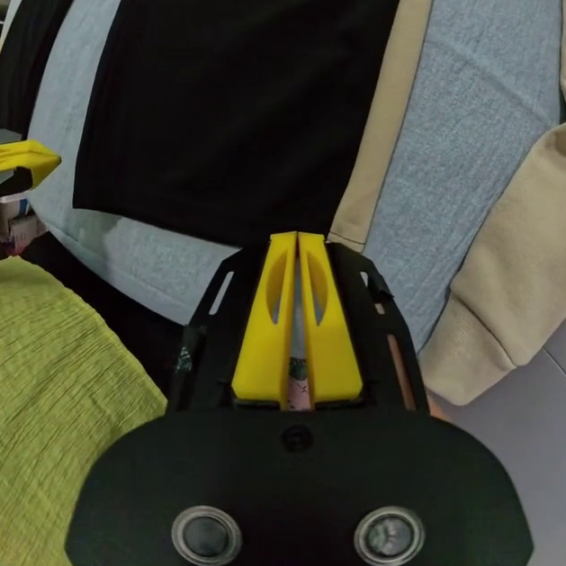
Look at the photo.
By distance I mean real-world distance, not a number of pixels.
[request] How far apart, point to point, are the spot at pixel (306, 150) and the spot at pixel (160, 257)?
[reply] approx. 199 millimeters
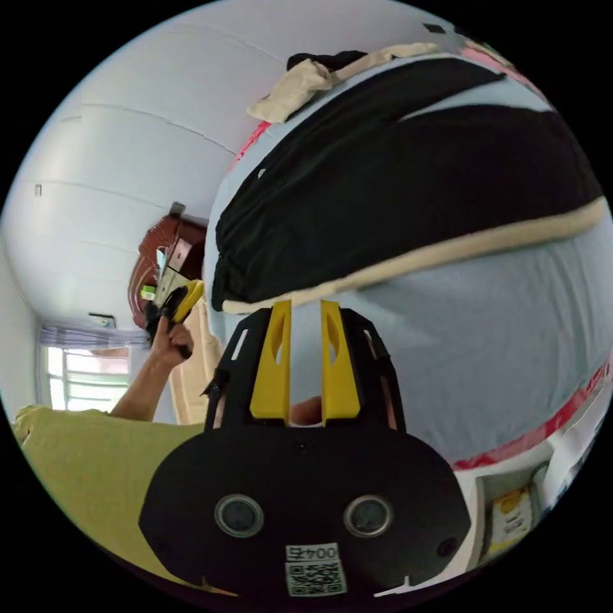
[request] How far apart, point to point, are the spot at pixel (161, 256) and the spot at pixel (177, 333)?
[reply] approx. 1591 millimeters
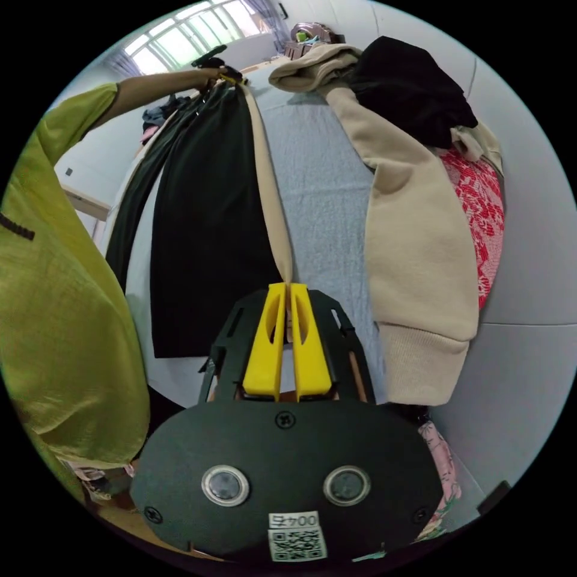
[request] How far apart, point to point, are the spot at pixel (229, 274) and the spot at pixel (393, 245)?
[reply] approx. 242 millimeters
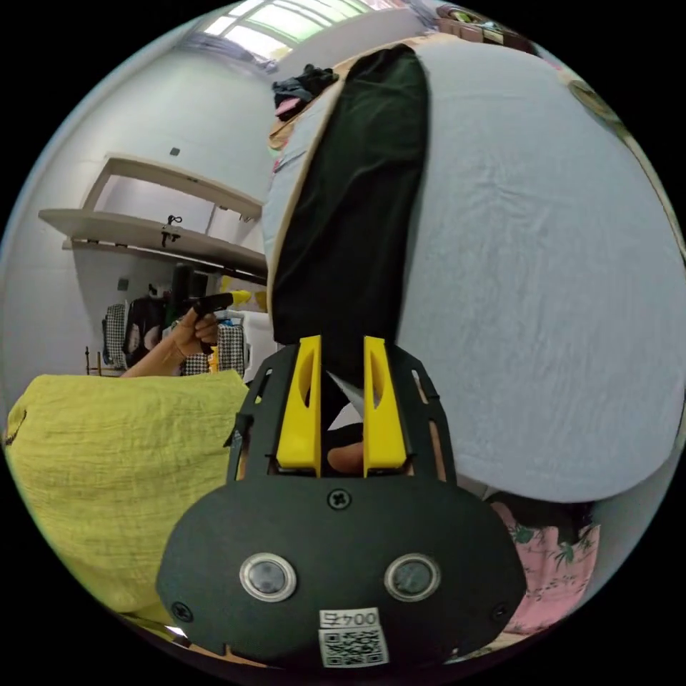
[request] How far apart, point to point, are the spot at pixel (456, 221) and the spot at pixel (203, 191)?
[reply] approx. 3156 millimeters
